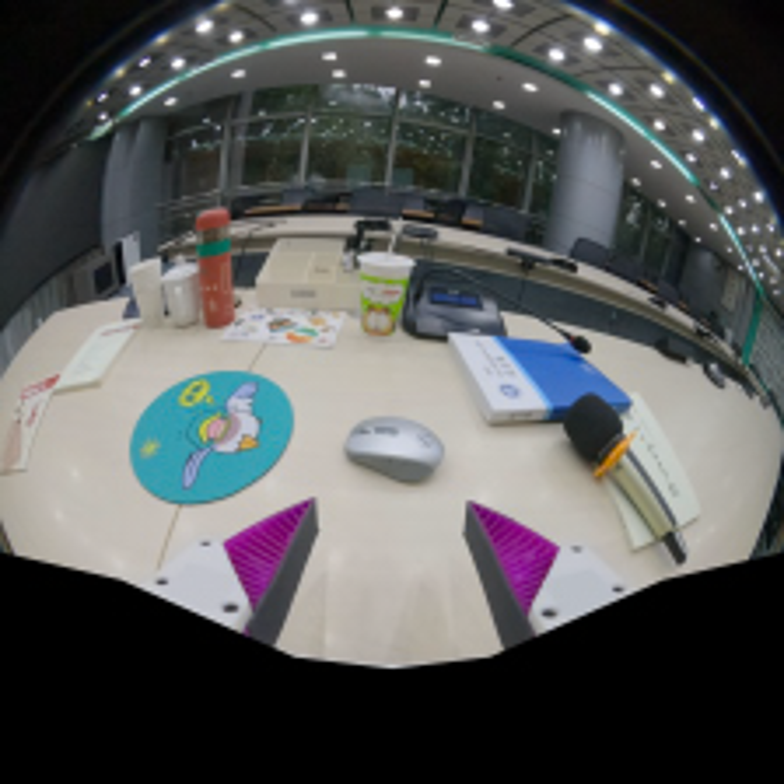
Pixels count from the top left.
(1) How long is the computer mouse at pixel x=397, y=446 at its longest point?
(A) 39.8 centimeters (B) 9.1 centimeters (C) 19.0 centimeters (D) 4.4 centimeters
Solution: (B) 9.1 centimeters
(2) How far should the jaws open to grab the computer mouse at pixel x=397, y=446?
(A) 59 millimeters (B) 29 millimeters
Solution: (A) 59 millimeters
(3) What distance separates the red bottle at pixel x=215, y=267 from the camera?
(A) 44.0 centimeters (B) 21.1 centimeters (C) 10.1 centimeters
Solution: (A) 44.0 centimeters
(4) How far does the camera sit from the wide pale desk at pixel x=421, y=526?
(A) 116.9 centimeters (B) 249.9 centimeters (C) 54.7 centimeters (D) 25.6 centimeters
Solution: (D) 25.6 centimeters
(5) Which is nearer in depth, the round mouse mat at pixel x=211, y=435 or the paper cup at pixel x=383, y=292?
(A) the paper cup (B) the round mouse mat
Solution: (B) the round mouse mat
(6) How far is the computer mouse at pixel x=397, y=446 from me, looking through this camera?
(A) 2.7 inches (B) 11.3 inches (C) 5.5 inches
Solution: (B) 11.3 inches
